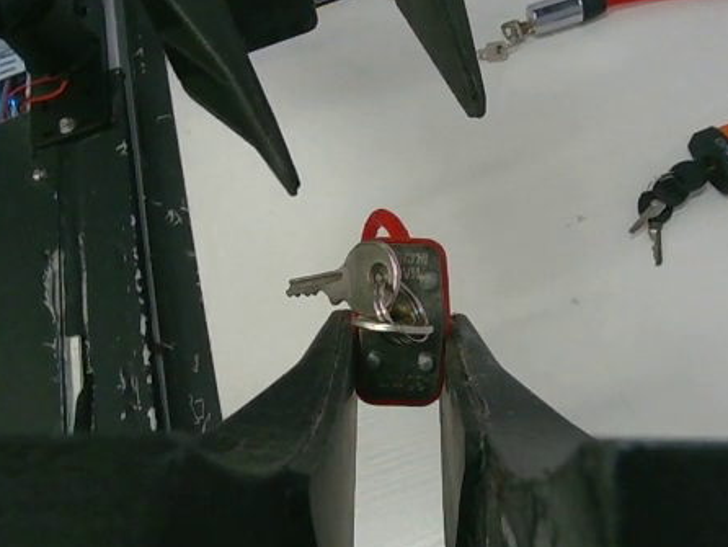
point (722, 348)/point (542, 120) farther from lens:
Point (542, 120)
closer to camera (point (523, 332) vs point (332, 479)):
Point (332, 479)
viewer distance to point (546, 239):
16.6 inches
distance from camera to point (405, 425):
15.3 inches
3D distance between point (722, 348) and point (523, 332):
4.6 inches
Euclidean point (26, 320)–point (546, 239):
14.8 inches
